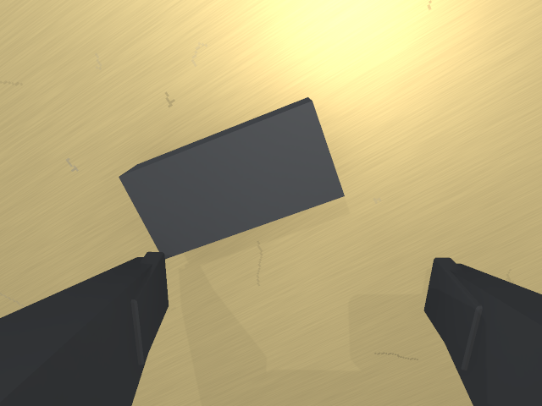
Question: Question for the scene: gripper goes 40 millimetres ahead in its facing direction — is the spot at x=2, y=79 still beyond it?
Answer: no

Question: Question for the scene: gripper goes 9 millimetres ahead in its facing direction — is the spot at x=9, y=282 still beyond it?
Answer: yes

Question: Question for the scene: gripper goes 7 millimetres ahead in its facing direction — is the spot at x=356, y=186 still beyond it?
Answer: yes

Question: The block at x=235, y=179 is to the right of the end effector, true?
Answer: no

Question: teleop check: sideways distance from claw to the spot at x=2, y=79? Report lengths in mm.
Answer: left 89 millimetres

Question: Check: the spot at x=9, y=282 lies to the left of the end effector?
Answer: yes

